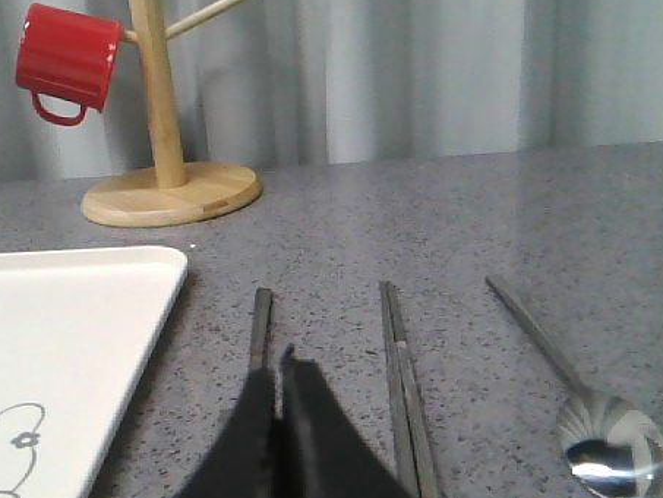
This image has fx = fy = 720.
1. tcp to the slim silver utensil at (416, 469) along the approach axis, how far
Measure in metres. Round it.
0.12
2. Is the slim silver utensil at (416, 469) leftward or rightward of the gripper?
right
